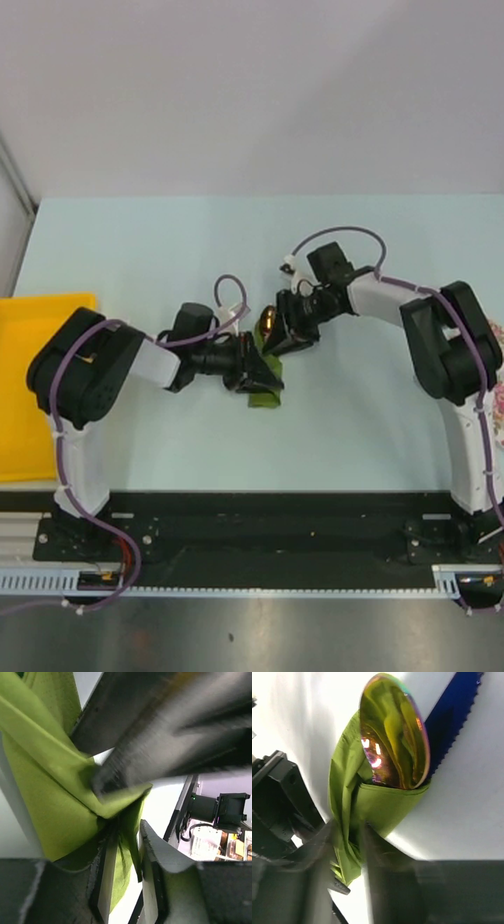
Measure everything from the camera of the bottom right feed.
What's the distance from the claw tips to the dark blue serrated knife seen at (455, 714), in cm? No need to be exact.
10
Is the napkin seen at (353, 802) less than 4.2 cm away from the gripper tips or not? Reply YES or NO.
YES
